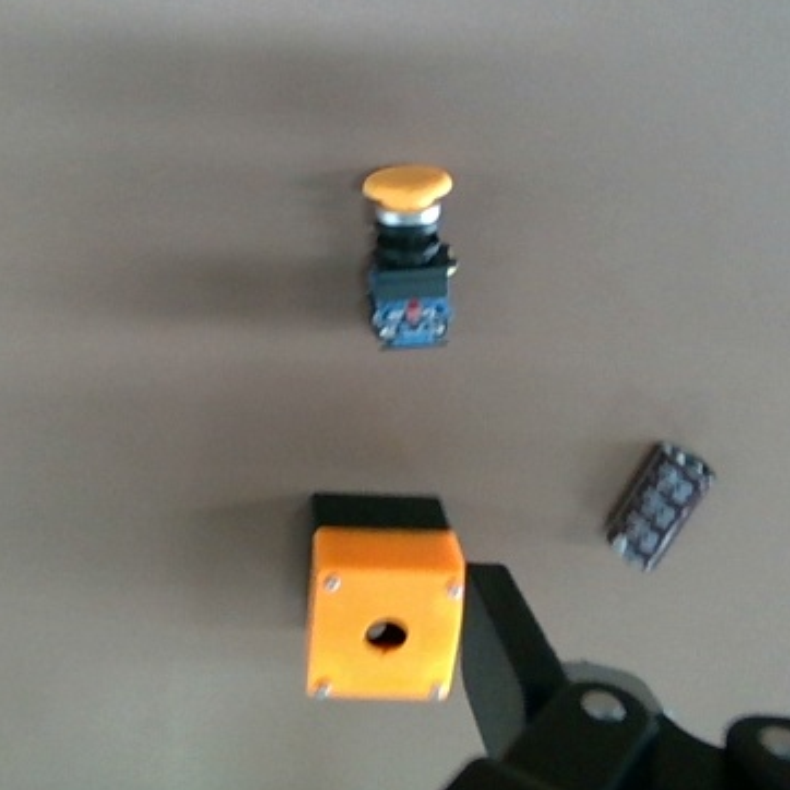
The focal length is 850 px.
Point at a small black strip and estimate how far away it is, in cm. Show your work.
Location: (660, 503)
Edge pixels: (622, 555), (689, 453)
Span in the image = √((689 - 622)² + (555 - 453)²) = 122 px
True span ≈ 6.4 cm
Distance from the camera = focal length · true span / span in the image = 850 · 6.4 / 122 = 44.6 cm
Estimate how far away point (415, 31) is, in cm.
36.7
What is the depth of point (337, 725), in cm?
51.6
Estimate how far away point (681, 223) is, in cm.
40.1
